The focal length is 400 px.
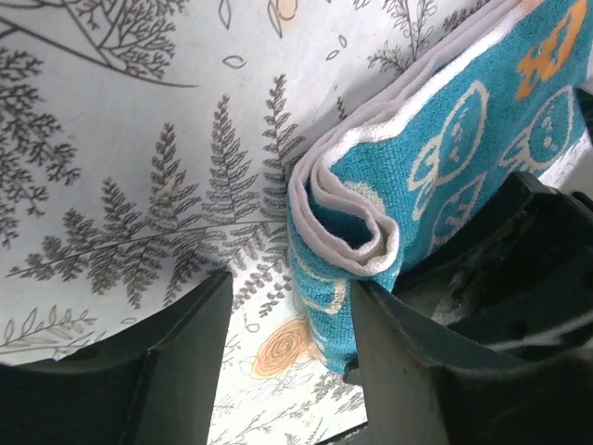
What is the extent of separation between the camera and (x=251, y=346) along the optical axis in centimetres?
18.7

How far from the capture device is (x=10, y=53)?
7.7cm

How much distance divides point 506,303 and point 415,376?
0.390 feet

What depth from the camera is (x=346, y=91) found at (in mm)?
141

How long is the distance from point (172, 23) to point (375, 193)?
0.090m

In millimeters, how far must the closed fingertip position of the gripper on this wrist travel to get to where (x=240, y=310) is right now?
32

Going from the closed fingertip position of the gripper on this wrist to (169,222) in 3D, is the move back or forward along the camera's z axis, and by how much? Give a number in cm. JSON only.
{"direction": "back", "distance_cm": 2.8}

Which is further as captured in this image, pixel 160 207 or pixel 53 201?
pixel 160 207

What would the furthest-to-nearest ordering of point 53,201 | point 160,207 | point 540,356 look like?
point 540,356 → point 160,207 → point 53,201

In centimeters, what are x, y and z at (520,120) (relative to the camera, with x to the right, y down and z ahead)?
(11.2, -5.1, 19.9)

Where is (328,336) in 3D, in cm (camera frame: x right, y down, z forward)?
(1.4, 4.9, 17.1)

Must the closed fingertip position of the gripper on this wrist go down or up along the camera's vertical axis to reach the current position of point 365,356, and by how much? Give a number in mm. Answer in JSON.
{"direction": "down", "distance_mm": 18}

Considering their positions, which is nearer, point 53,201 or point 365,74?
point 53,201

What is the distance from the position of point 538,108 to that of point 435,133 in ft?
0.288

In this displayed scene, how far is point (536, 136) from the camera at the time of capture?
8.62 inches

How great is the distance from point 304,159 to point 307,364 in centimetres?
14.5

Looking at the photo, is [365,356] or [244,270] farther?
[244,270]

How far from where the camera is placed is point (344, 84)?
13.8cm

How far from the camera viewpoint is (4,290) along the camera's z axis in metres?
0.099

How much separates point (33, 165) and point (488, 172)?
199 millimetres

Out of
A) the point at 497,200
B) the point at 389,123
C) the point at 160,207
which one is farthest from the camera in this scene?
the point at 497,200

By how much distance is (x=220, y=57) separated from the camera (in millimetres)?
104

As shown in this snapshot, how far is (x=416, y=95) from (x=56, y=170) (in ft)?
0.380

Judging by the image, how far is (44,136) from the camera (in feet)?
0.287

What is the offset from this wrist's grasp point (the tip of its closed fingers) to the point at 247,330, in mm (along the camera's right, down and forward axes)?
(-19, 27, 29)

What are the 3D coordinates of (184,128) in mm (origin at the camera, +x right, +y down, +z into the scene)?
(-30, -26, 108)

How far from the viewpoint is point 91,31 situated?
0.083m
